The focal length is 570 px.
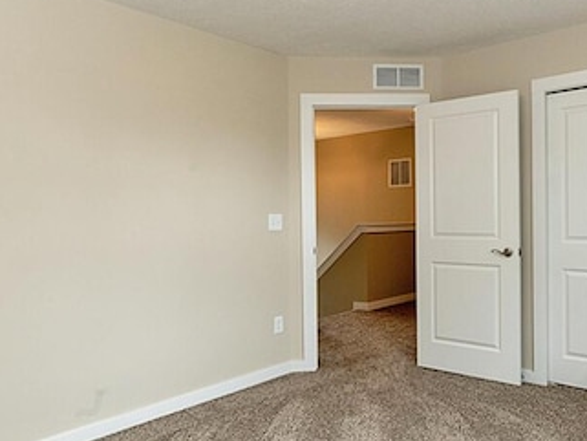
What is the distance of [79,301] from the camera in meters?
2.94

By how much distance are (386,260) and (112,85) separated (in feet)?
14.6

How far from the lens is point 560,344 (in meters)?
3.54

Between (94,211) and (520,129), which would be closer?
(94,211)

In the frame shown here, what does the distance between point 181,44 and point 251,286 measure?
5.22ft

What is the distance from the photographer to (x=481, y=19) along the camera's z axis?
3227mm

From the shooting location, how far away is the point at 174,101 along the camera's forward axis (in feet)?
11.0

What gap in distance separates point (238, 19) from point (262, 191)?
3.78ft

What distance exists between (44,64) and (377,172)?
5.87m

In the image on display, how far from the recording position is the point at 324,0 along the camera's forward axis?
2976 mm

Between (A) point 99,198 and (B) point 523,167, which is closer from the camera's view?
(A) point 99,198

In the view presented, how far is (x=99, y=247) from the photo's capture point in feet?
9.90

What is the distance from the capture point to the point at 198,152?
11.5ft

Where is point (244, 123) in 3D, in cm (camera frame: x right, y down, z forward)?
(-32, -64, 378)

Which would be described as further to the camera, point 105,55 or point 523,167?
point 523,167

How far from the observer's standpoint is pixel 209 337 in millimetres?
3567

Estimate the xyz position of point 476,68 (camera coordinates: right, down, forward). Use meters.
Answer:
(1.29, -1.06, 3.87)

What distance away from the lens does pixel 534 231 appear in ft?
11.8

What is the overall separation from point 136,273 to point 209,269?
52 cm

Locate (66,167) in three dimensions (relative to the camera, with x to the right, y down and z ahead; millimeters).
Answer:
(-1109, -263, 2885)

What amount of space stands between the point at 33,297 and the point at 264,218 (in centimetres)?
160
